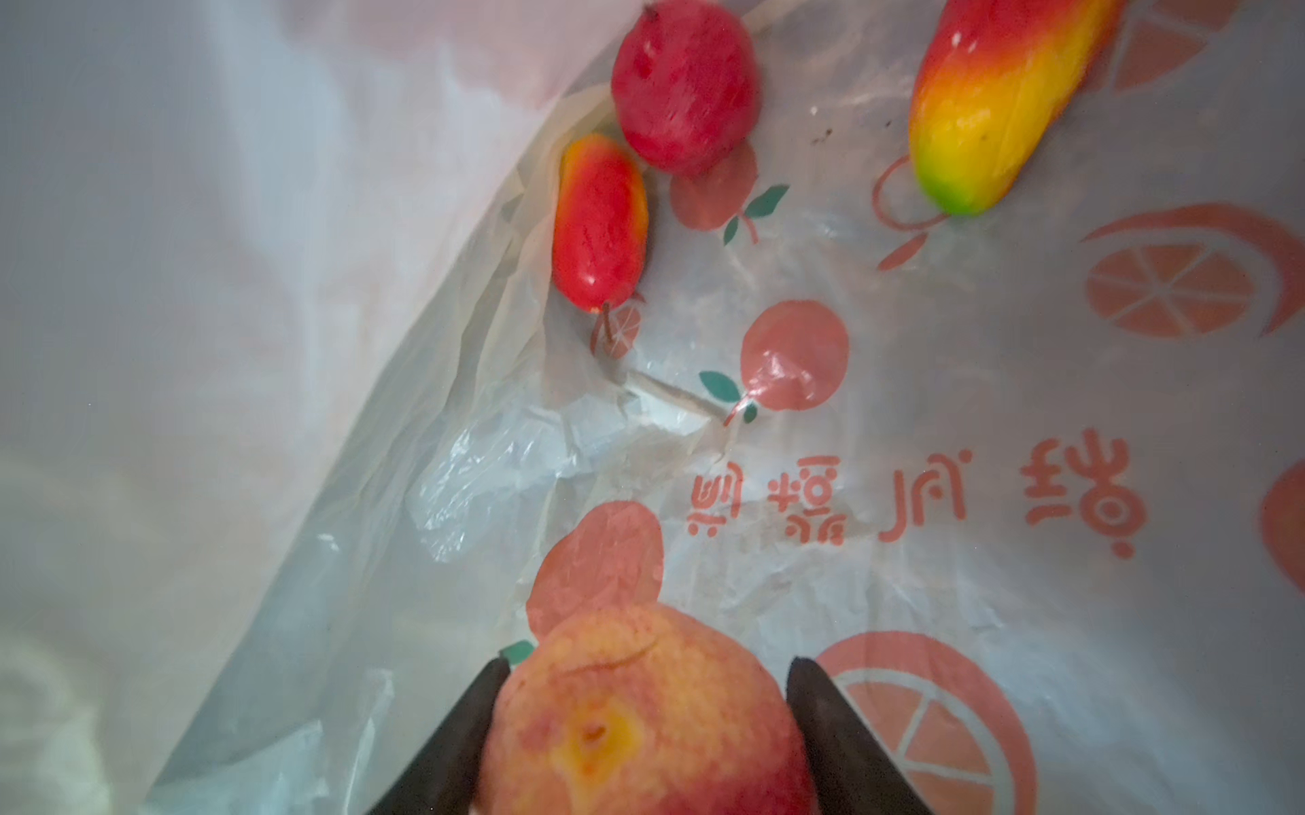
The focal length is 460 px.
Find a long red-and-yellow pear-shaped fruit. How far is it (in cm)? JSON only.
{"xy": [1008, 58], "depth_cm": 13.4}
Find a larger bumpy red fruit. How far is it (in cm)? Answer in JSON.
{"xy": [686, 77], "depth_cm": 18.1}
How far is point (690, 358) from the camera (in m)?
0.219
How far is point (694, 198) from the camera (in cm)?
22.4
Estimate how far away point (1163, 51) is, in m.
0.146
